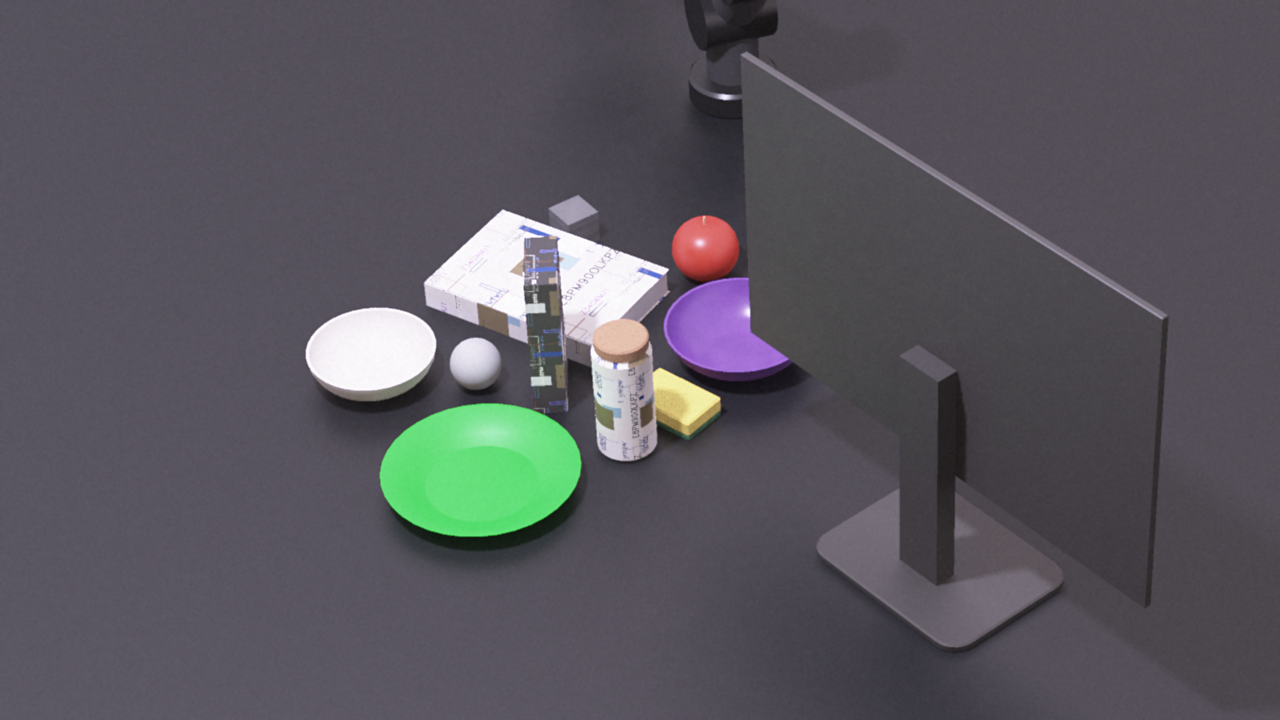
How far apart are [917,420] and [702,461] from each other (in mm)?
362

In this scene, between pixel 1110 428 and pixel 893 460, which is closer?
pixel 1110 428

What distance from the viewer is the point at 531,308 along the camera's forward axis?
3.676m

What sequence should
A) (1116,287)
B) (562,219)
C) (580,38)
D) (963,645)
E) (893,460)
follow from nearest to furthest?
(1116,287) → (963,645) → (893,460) → (562,219) → (580,38)

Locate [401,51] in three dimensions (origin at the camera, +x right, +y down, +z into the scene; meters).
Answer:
(-0.299, -0.386, 4.328)

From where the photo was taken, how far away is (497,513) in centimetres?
364.1

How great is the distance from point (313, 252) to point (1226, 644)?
3.913ft

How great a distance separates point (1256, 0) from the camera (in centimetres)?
432.5

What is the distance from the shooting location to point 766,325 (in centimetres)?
360.4

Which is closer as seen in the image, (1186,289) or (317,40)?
(1186,289)

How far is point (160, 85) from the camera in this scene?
429.5 centimetres

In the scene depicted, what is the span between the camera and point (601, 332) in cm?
363.1

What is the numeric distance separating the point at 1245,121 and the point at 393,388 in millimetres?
1104

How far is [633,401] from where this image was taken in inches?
143.45

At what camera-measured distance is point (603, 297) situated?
3870 millimetres

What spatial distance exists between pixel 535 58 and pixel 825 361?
906 millimetres

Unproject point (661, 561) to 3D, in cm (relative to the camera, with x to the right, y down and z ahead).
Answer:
(2.2, 20.9, 357.7)
